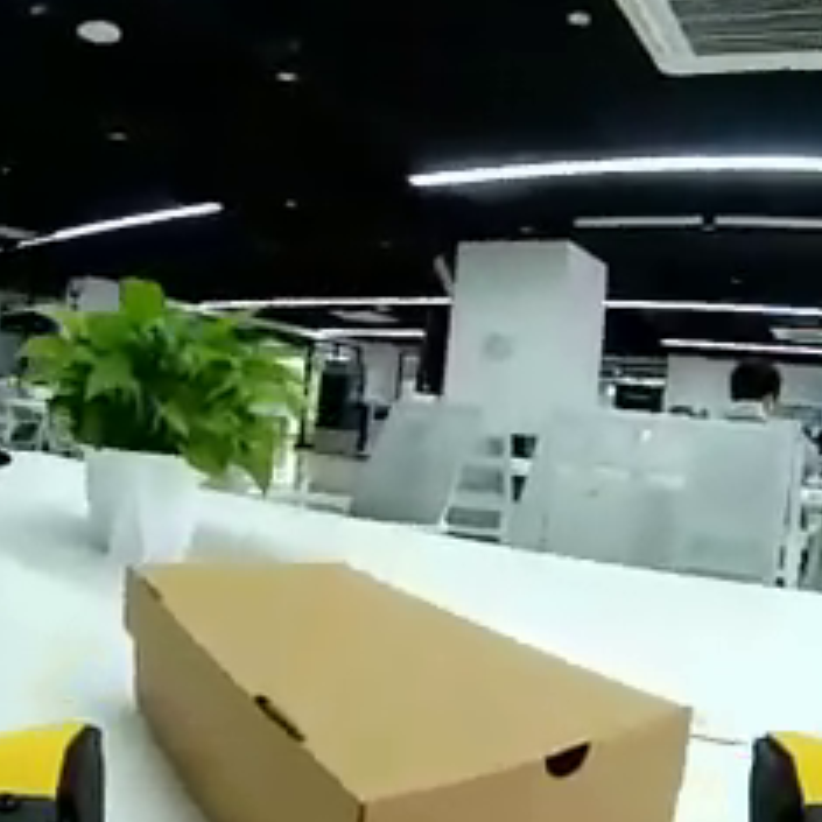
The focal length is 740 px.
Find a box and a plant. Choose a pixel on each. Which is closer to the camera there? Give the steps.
Box: pixel (431, 788), depth ≈ 19.8 cm
Plant: pixel (152, 376), depth ≈ 81.3 cm
Compare the depths: 19.8 < 81.3
Closer to the camera: box
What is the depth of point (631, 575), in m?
1.013
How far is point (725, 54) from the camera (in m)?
2.464
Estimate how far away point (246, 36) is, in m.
3.143
